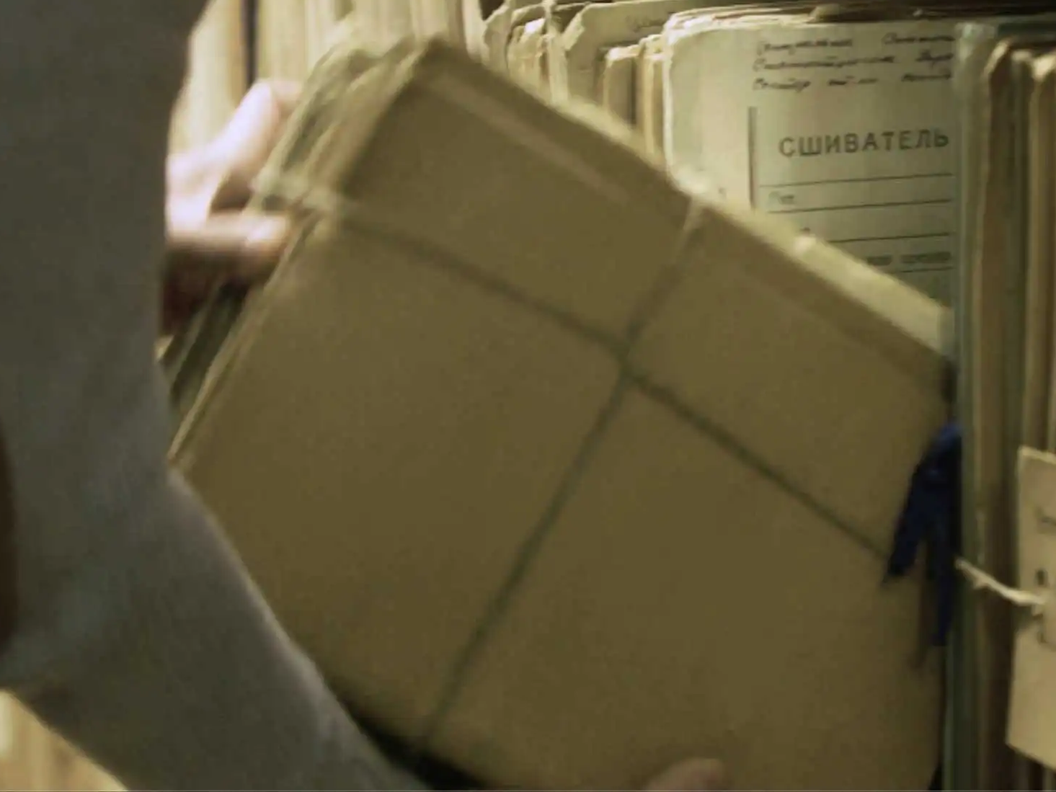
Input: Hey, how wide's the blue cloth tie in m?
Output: Roughly 0.027m.
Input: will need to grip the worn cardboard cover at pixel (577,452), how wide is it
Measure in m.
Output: Roughly 0.265m.
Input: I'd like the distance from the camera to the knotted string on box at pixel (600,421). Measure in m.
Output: Roughly 1.048m.
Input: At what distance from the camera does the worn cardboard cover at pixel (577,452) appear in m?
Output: Roughly 1.047m.
